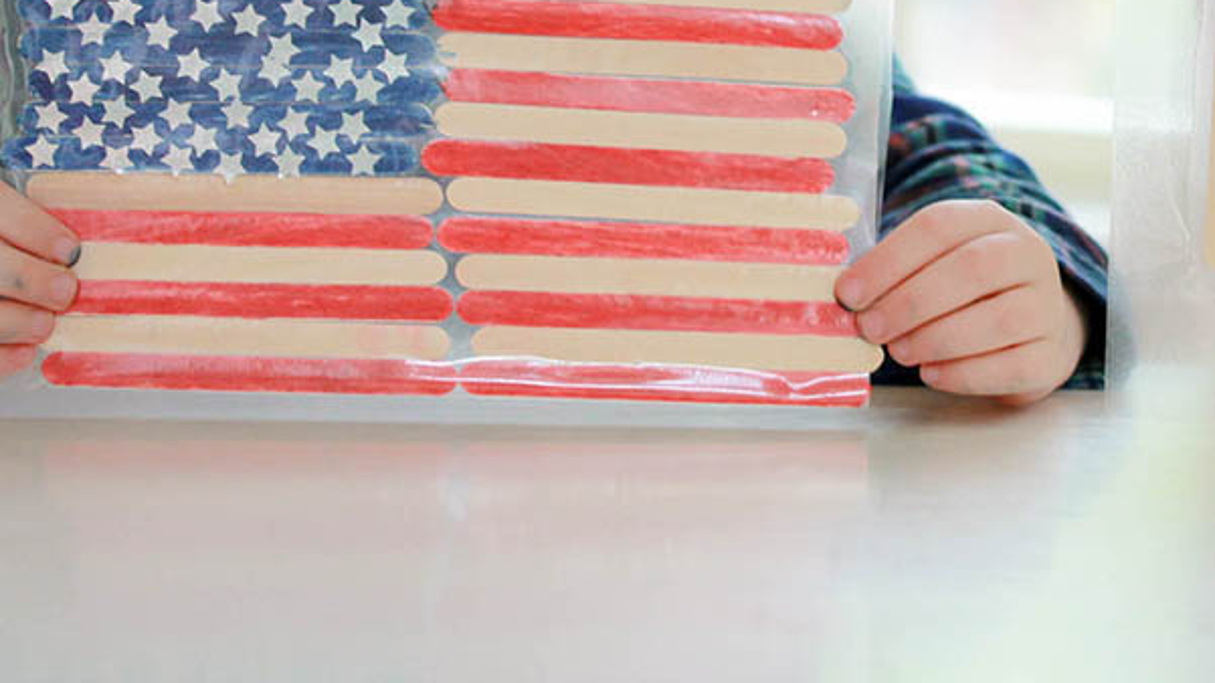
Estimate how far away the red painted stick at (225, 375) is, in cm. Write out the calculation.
Opposite edges: (42, 370), (456, 380)
Physical size ≈ 11.7 cm
Size in the image = √((456 − 42)² + (380 − 370)²) = 414 px
Focal length ≈ 7040 px
Depth = focal length × physical size ÷ size in the image = 7040 × 11.7 ÷ 414 = 199.0 cm
